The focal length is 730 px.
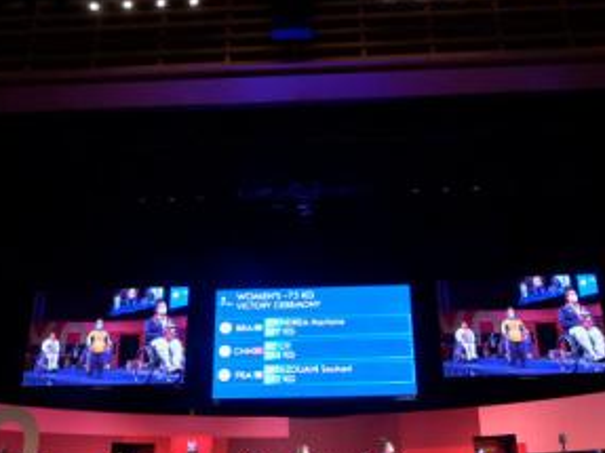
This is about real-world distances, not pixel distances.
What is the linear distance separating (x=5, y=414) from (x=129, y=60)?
6.35 m

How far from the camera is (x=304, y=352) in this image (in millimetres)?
12415

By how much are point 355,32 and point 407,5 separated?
2.76 feet

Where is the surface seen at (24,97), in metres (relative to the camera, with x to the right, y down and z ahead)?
(-3.84, -1.78, 10.08)

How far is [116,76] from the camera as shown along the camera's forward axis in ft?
31.8

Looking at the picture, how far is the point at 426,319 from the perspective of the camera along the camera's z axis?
14.2 metres

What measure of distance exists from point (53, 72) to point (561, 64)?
6736 millimetres

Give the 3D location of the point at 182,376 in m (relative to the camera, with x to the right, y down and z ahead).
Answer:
(-2.13, 2.65, 13.15)

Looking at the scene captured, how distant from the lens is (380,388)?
12168mm

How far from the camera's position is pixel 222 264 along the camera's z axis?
14329 mm

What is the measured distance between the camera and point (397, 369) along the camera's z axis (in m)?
12.3

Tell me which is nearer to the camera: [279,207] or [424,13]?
[424,13]

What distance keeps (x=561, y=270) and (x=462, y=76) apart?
5.35 metres

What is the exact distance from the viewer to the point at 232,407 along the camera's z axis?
47.7 feet

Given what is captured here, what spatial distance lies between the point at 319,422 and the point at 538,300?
498 cm

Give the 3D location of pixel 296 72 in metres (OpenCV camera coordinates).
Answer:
(-0.08, -2.06, 9.64)

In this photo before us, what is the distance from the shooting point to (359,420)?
14834 mm

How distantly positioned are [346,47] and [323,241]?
539 centimetres

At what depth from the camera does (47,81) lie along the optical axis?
9.73 meters

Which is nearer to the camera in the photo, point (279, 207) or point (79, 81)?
point (79, 81)
